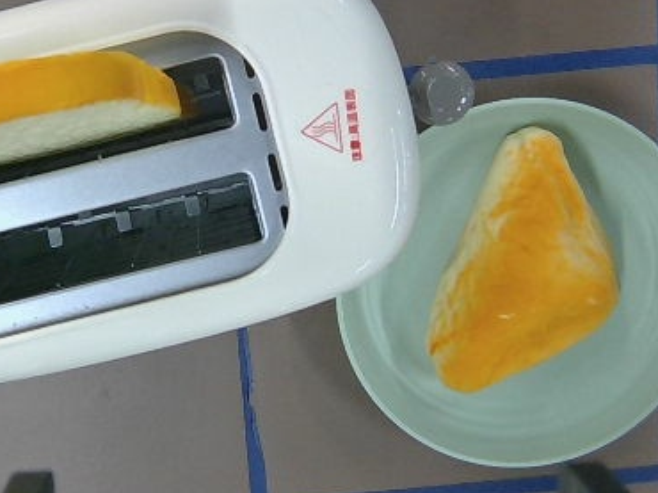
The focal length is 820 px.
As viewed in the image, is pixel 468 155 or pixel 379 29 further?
pixel 468 155

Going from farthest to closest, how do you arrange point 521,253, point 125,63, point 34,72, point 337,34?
point 521,253
point 337,34
point 125,63
point 34,72

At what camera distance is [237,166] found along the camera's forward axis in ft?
0.942

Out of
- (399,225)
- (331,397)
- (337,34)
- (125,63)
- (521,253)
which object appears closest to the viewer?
(125,63)

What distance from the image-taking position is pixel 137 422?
1.546 feet

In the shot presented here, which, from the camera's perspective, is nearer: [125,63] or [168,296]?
[125,63]

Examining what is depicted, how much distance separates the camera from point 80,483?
1.562ft

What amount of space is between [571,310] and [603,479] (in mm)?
296

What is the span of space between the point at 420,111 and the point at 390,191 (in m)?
0.040

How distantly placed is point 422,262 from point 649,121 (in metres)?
0.146

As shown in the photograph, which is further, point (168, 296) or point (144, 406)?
point (144, 406)

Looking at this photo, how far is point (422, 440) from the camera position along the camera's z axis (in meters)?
0.467

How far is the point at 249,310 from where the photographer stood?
296mm

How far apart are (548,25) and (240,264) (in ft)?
0.813

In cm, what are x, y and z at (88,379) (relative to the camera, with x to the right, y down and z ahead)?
(-13.7, 7.6, 46.3)

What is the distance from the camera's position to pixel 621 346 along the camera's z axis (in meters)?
0.483

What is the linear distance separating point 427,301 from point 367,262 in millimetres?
178

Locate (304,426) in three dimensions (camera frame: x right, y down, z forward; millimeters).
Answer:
(-14, 103, 482)

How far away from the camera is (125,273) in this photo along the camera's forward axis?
29.5 centimetres

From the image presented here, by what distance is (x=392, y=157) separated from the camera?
28.9 cm

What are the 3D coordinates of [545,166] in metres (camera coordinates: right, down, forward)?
(0.108, -0.041, 0.426)

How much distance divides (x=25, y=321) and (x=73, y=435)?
0.201 meters

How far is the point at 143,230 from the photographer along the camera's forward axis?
33.6 cm
